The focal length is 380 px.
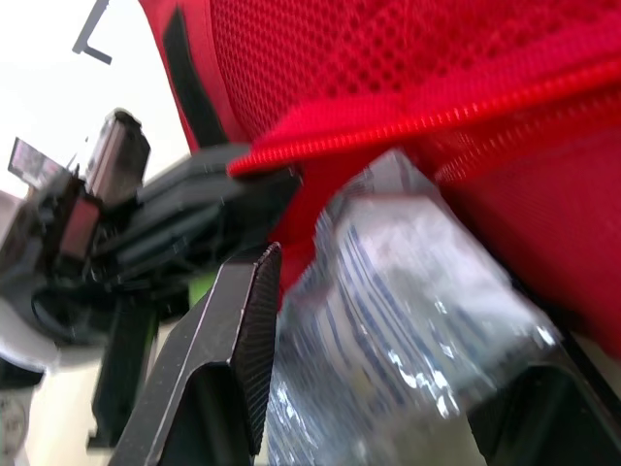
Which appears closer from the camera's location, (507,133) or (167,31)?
(507,133)

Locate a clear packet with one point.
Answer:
(408,290)

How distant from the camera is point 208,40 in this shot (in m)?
0.140

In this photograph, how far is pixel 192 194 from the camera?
0.096m

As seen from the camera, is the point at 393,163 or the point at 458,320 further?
the point at 393,163

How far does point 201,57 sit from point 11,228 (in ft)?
0.297

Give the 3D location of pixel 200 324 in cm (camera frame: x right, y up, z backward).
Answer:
(-1.9, -1.5, -6.4)

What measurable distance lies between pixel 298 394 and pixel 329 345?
1.7 cm

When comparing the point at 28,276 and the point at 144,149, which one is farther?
the point at 144,149

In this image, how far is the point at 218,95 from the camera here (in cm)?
14.9

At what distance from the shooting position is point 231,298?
0.068 m

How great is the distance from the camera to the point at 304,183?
0.099 meters

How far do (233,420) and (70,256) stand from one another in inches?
3.07

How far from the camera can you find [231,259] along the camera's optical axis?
3.19 inches

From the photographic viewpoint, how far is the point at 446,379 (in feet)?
0.198

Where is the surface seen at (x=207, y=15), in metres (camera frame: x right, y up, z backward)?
(-0.039, 0.080, -0.136)

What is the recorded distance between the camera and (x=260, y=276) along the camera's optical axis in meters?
0.076

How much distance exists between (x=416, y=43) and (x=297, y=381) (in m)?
0.077
